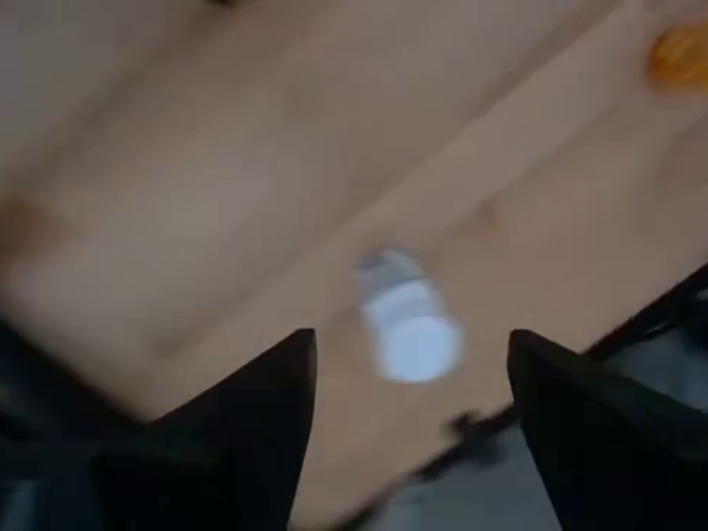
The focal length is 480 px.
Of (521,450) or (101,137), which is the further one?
(521,450)

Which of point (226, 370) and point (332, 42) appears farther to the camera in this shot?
point (226, 370)

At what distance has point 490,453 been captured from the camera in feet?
1.292

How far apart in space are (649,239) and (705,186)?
0.052 m

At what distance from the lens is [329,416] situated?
0.358 meters

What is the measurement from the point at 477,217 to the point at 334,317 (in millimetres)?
117

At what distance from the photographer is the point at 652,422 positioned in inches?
2.44

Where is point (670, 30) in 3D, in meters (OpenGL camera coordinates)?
(0.192, 0.143, -0.280)

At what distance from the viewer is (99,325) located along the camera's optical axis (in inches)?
12.07

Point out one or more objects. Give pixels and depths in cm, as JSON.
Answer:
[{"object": "white bottle", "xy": [403, 316], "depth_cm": 24.0}]

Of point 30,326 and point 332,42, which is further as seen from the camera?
point 30,326

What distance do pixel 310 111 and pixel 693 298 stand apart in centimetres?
30.2

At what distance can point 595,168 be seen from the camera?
12.25 inches

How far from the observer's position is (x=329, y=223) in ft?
0.990

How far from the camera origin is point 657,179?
320 millimetres

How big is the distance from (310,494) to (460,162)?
0.285 meters

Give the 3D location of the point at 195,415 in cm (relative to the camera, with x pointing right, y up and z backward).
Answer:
(-2.2, -2.0, -6.6)

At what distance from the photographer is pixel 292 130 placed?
27.7 cm
